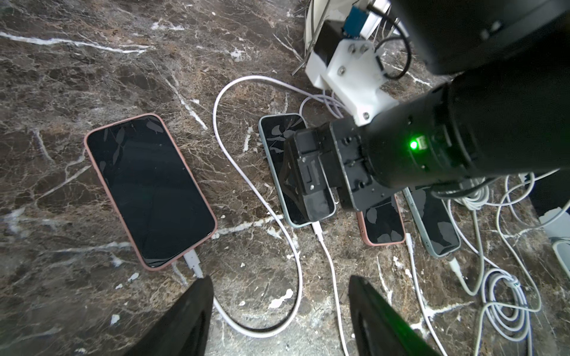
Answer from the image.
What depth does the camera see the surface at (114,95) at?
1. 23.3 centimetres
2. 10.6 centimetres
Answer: 1
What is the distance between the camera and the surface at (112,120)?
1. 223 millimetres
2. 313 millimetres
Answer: 1
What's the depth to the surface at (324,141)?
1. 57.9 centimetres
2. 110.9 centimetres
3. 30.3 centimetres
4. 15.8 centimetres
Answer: 4
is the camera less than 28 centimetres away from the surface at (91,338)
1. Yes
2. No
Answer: 1
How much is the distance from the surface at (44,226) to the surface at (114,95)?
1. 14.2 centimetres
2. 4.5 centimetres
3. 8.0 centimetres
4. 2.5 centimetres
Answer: 1
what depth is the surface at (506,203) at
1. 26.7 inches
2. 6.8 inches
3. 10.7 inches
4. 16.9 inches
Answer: 4
